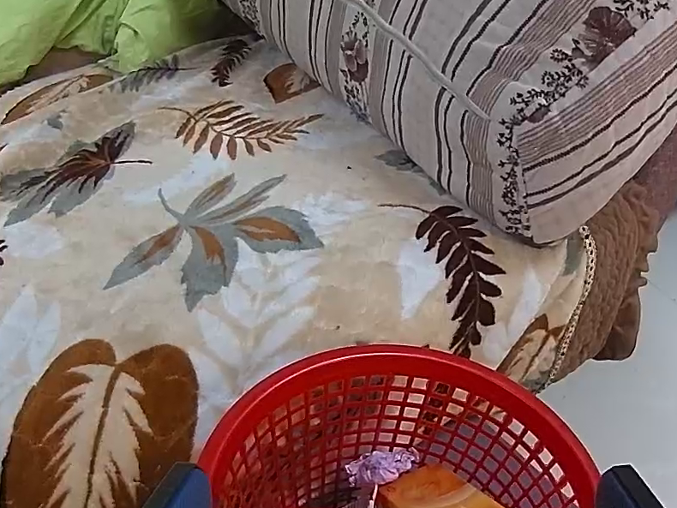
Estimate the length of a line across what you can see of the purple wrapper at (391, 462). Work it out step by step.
Real size ≈ 4.8 cm
Opposite edges: (348, 477), (416, 455)
Size in pixels = √((416 − 348)² + (477 − 455)²) = 71 px
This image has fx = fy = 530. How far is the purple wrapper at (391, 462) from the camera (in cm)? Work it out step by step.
Distance from the camera = focal length × real size ÷ size in pixels = 530 × 4.8 ÷ 71 = 35.8 cm
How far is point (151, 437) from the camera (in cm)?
25.2
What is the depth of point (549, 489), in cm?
29.0
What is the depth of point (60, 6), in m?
0.528
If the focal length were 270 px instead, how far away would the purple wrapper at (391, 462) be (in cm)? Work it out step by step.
Distance from the camera = focal length × real size ÷ size in pixels = 270 × 4.8 ÷ 71 = 18.3 cm
